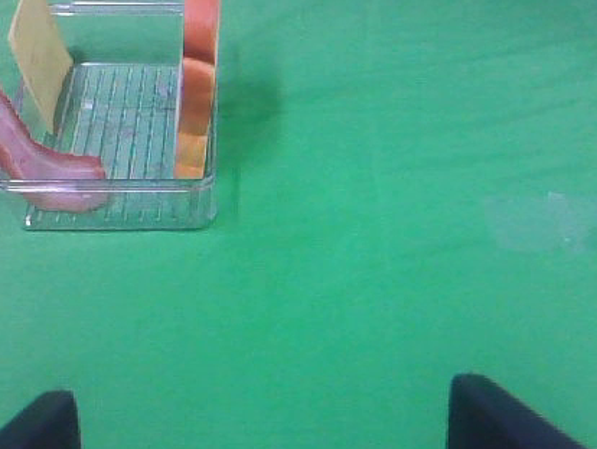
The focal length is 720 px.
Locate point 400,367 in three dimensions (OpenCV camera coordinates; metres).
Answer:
(0.057, 0.080, 0.405)

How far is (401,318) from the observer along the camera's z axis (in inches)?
16.81

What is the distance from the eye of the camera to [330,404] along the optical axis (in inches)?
15.26

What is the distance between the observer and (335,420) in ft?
1.251

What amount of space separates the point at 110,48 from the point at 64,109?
0.079 meters

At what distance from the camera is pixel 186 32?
403mm

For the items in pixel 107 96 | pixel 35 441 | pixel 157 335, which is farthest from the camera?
pixel 107 96

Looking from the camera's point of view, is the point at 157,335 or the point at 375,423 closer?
the point at 375,423

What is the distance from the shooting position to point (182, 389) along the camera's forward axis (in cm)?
38.8

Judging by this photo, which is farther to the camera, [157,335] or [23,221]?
[23,221]

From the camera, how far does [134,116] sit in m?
0.532

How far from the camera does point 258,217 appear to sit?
473 mm

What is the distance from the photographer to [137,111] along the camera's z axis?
21.04 inches

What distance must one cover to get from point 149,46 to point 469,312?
13.18 inches

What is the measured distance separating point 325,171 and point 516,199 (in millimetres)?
129

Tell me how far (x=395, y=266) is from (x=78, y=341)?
0.645 feet

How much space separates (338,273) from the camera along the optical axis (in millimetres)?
446

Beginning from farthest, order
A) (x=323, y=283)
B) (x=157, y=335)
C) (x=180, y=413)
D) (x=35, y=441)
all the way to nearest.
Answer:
(x=323, y=283) > (x=157, y=335) > (x=180, y=413) > (x=35, y=441)

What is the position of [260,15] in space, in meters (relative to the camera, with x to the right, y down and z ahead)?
(-0.033, -0.179, 0.623)

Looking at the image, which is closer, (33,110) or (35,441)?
(35,441)

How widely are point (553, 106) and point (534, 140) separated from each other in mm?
45

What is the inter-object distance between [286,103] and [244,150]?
61mm

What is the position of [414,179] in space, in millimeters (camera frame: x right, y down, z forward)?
(80, -31, 503)
